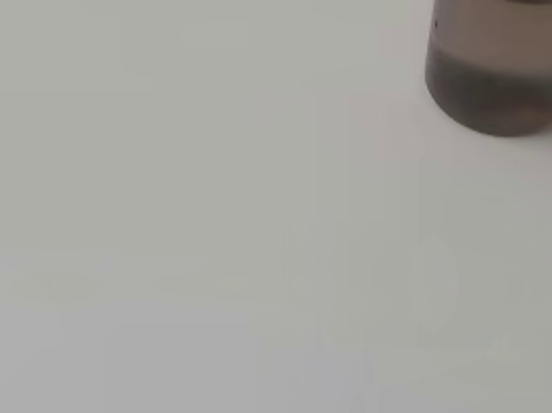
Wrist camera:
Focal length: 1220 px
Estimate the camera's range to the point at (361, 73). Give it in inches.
20.2in, roughly.
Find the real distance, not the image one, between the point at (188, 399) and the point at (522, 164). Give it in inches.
~6.6in
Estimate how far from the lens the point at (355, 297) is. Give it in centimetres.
Estimated at 43.9cm.
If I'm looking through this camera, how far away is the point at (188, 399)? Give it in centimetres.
40.8cm.
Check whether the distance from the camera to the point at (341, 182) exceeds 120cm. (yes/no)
no
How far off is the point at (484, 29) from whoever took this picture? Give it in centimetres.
Looks like 45.3cm.
